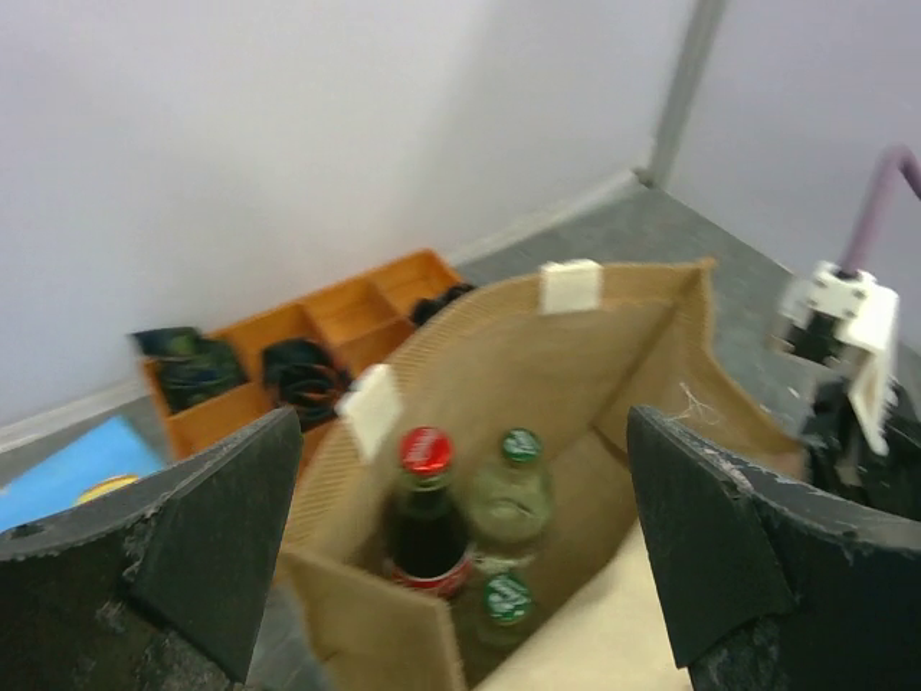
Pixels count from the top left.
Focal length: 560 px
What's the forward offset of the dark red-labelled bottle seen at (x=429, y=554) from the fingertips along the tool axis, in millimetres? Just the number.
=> 29
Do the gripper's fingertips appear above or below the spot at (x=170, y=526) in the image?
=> above
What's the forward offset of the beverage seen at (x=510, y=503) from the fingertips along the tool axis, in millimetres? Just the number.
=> 81
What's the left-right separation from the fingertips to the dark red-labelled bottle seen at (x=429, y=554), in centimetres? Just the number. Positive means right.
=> -2.0
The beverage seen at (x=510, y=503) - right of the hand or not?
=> yes
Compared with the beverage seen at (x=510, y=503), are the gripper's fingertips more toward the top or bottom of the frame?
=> top
